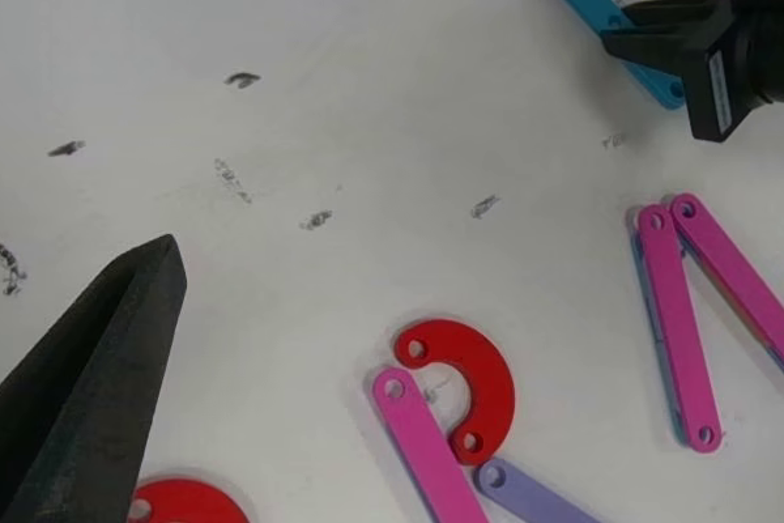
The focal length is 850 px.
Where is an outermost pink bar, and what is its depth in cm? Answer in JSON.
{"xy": [657, 236], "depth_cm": 44.3}
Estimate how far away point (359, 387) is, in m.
0.388
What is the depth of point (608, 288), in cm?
44.1
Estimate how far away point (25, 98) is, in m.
0.369
